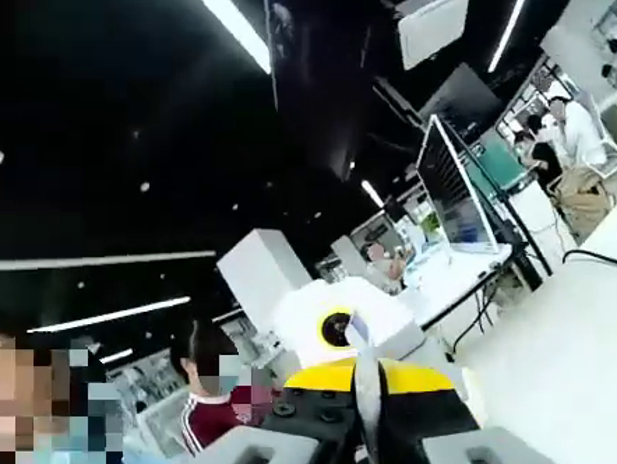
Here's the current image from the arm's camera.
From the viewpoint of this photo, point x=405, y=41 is 271.1 cm away.
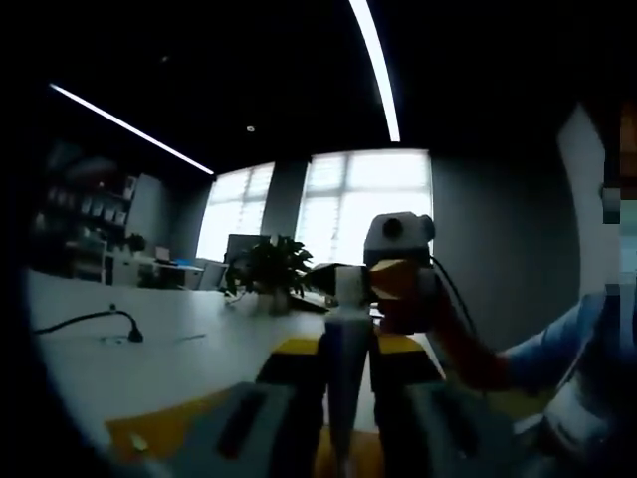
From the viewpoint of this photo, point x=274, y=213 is 298.2 cm away.
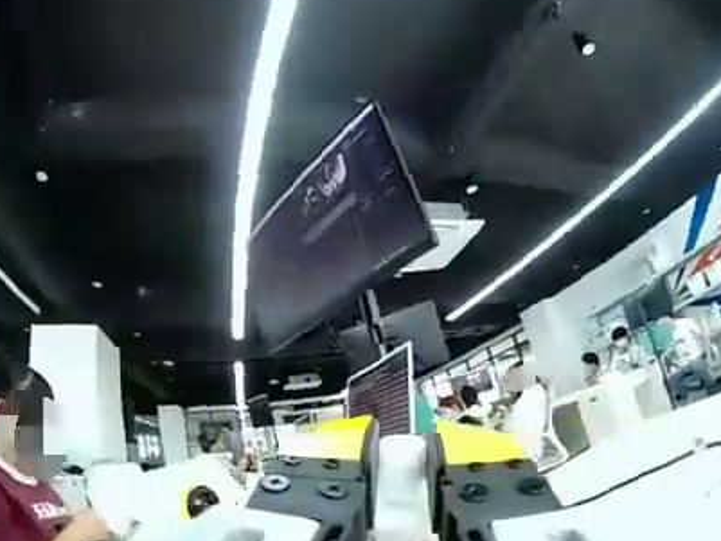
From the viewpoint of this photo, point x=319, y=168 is 89.3 cm away.
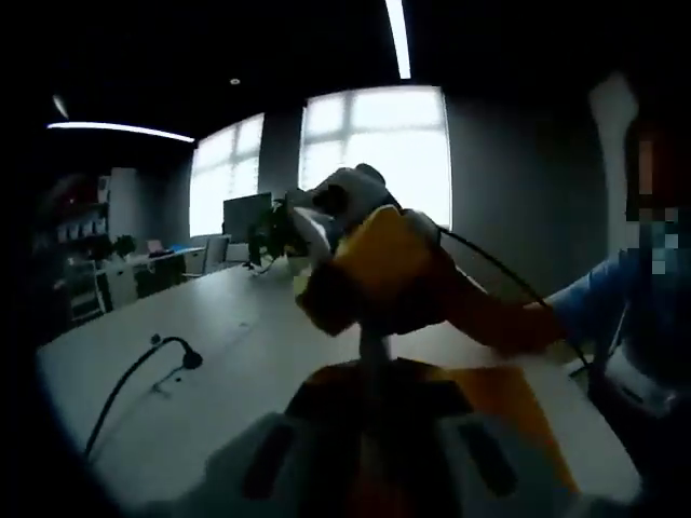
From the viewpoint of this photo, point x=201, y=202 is 301.1 cm away.
